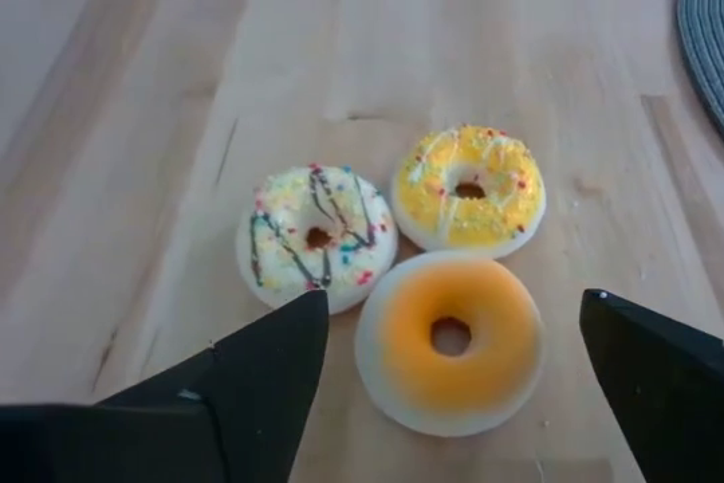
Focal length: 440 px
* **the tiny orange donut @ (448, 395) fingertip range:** 2.0 centimeters.
